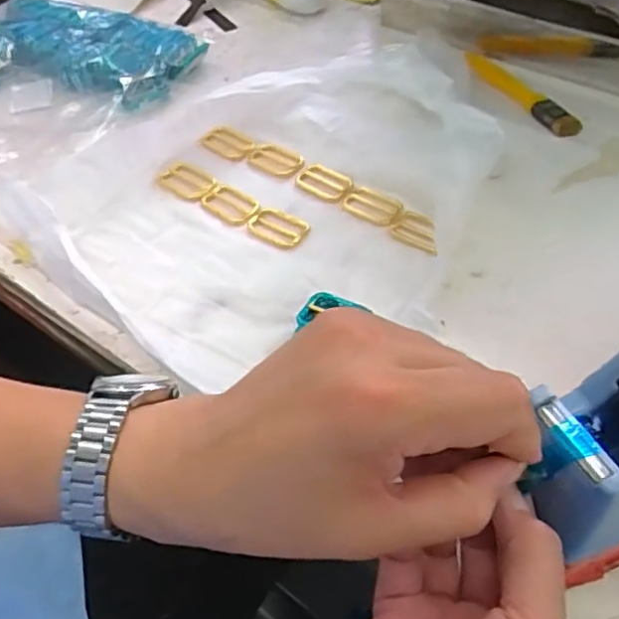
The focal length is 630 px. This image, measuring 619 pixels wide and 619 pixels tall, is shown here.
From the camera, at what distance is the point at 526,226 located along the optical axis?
1.567 feet

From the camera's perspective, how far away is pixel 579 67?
621mm

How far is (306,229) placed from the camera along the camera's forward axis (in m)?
0.49

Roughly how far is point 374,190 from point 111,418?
1.007ft

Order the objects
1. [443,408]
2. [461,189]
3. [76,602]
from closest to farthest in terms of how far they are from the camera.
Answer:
[443,408]
[76,602]
[461,189]

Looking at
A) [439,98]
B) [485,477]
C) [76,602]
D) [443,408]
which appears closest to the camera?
[443,408]

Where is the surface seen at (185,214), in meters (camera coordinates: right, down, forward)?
(-0.099, -0.076, 0.502)

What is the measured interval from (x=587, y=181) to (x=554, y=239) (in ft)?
0.24

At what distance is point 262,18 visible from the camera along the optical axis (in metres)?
0.72

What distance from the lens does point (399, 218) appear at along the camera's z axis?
486mm

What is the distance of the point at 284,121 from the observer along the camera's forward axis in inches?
21.95

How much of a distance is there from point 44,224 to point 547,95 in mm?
446

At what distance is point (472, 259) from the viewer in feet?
1.50

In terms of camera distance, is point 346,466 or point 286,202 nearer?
point 346,466

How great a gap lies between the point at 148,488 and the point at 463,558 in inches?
6.00

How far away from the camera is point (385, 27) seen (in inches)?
26.84

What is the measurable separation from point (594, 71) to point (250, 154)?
1.146ft

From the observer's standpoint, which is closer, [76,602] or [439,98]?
[76,602]

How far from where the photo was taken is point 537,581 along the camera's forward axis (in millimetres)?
237

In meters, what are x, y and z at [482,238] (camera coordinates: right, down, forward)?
(0.128, -0.052, 0.467)

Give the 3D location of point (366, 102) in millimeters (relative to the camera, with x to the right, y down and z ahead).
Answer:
(50, -184, 564)

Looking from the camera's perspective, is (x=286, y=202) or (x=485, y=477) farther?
(x=286, y=202)

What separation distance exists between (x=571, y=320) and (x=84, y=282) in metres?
0.33
